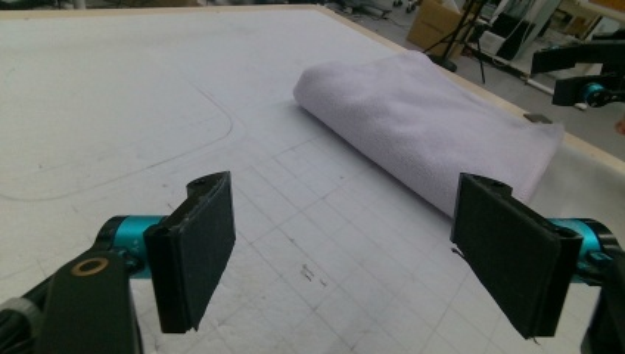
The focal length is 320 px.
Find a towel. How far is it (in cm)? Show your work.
Pixel: (428, 126)
Edges: (307, 69), (535, 186)
Apparent span = √((535 - 307)² + (186 - 69)²) = 256 px
Actual span ≈ 18.8 cm
Distance = focal length · actual span / apparent span = 320 · 18.8 / 256 = 23.5 cm
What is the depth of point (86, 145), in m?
0.19
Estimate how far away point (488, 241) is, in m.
0.08
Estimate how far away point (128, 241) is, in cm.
7.2
